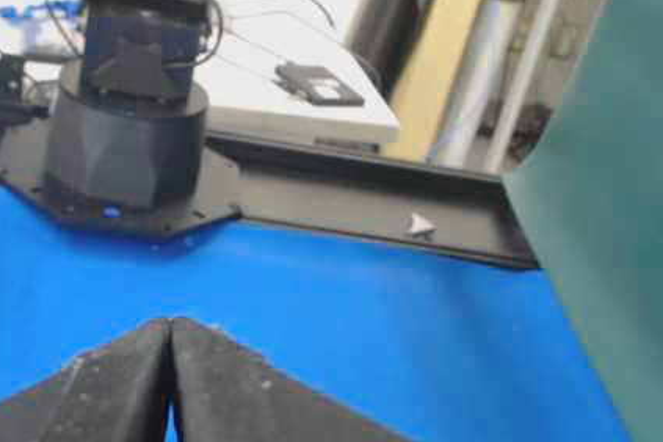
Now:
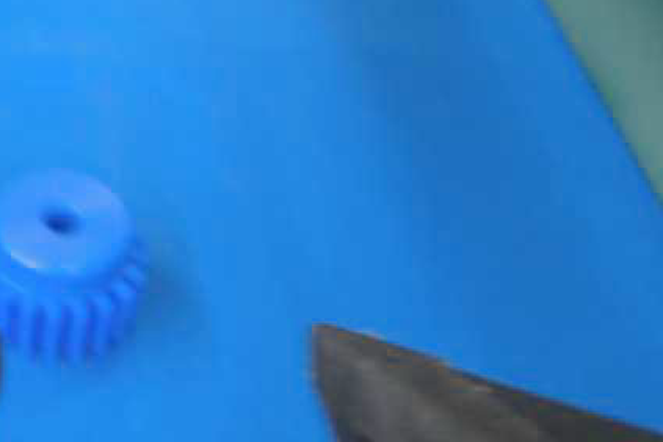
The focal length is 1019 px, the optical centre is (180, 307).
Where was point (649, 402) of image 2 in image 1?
out of view
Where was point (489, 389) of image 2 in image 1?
on the gripper
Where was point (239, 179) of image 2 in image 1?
out of view
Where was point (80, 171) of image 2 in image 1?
out of view
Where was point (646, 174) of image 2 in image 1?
out of view
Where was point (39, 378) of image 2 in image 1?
out of view
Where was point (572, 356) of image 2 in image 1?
out of view
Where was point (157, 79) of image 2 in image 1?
out of view
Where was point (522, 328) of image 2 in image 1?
out of view
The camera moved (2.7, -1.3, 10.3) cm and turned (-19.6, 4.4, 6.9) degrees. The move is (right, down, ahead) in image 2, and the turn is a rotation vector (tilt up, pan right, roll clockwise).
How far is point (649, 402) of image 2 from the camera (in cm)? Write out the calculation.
Same point in image 1: out of view, so can't triangulate
Depth ≈ 40.6 cm
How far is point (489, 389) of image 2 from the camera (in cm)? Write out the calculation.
Same point in image 1: it moves with the camera, so can't triangulate
Depth ≈ 11.6 cm
